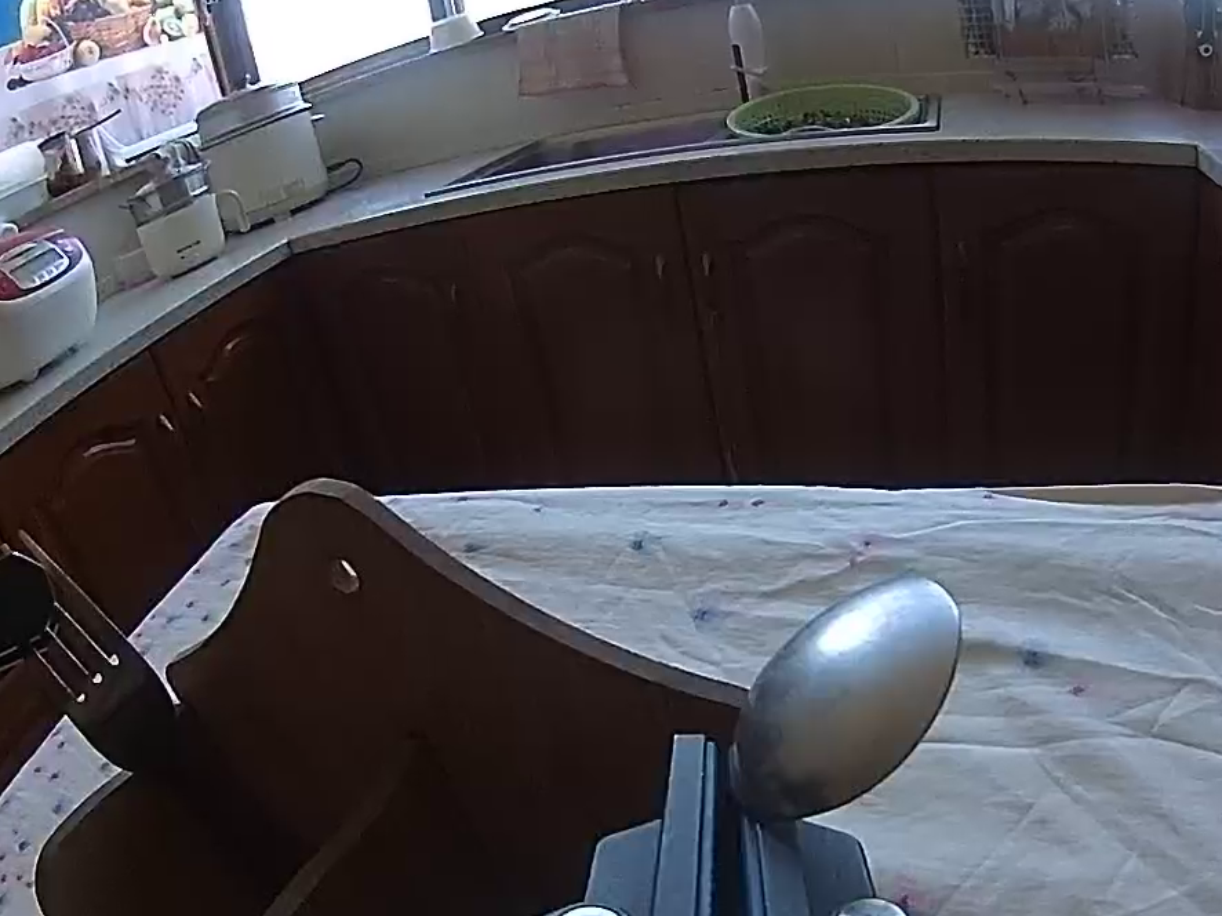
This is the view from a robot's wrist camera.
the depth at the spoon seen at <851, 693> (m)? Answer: ~0.092 meters.
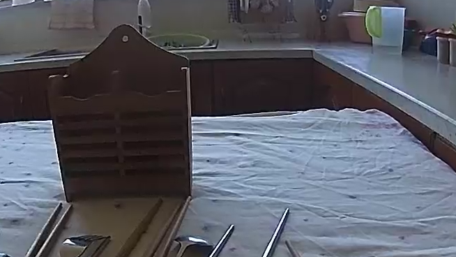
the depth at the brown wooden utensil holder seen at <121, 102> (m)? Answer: ~0.434 meters.
